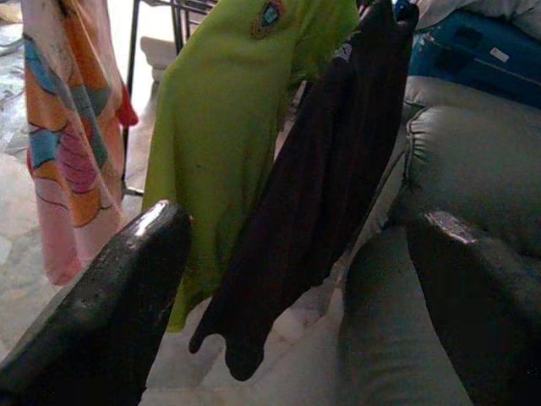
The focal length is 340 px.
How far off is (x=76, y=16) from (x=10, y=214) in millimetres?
757

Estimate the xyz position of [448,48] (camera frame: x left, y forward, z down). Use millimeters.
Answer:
(-399, 759, -337)

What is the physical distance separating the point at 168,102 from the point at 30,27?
0.491 feet

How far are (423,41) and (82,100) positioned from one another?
2.430 feet

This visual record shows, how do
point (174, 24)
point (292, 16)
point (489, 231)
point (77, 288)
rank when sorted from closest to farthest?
point (77, 288), point (292, 16), point (489, 231), point (174, 24)

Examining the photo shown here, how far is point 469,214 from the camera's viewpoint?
0.516 m

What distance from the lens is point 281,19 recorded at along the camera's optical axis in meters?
0.327

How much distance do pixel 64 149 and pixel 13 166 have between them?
820 millimetres

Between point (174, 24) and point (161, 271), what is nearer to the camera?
point (161, 271)

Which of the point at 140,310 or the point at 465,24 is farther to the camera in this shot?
the point at 465,24

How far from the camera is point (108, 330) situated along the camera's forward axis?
0.060 m

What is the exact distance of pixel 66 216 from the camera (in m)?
0.443

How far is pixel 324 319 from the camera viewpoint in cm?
87.6

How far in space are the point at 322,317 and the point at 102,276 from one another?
882 millimetres

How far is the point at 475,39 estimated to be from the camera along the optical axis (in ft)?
2.439

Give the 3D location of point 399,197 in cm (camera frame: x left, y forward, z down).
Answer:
(-21.7, 57.2, -0.3)

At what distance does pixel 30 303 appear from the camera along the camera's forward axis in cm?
74.7

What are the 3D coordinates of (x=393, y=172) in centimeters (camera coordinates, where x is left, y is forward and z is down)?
(-20.7, 57.2, -4.4)

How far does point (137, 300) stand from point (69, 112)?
1.221ft

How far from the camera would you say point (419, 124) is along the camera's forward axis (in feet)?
1.888

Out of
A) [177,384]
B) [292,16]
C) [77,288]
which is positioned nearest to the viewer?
[77,288]

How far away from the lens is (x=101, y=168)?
440 mm
